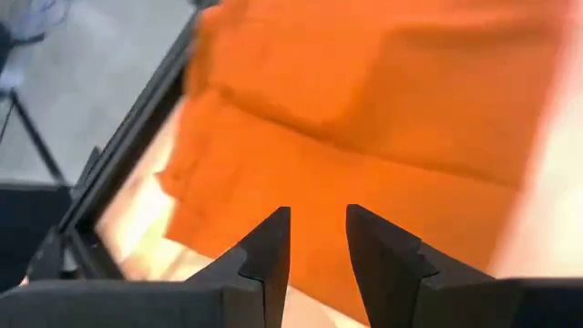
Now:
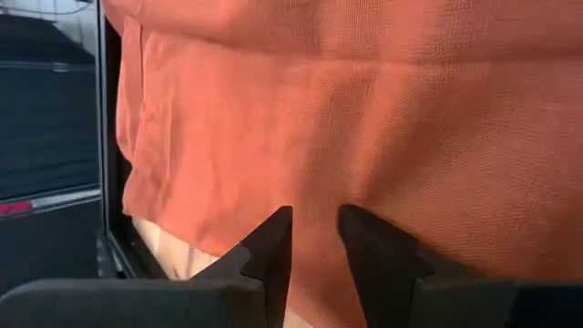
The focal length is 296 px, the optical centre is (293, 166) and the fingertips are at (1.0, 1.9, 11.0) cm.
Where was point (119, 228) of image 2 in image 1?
[85, 228]
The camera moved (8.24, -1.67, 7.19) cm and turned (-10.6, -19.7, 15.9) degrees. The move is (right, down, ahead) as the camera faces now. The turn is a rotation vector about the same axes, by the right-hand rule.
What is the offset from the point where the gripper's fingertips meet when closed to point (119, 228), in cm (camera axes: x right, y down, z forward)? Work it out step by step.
In image 1: (85, 228)
Lens distortion: small
Without the rotation = (85, 228) rotated by (10.6, 19.7, -15.9) degrees = (227, 200)
Shift in x = 227 − 119 = 108 px
Pixels from centre = 227 − 293 = -66 px
Depth = (focal length × move right − pixels from centre × move ahead) ÷ shift = (296 × 8.24 − (-66) × 7.19) ÷ 108 = (2439.04 − (-474.54)) ÷ 108 = 2913.58 ÷ 108 = 27.0 cm
Right of the camera ≈ -16.1 cm
Down from the camera ≈ 5.7 cm
Offset = (right, down, depth) − fingertips = (-16.1, 5.7, 27.0) − (1.0, 1.9, 11.0) = (-17.1, 3.8, 16.0) cm
Between the fingers? no
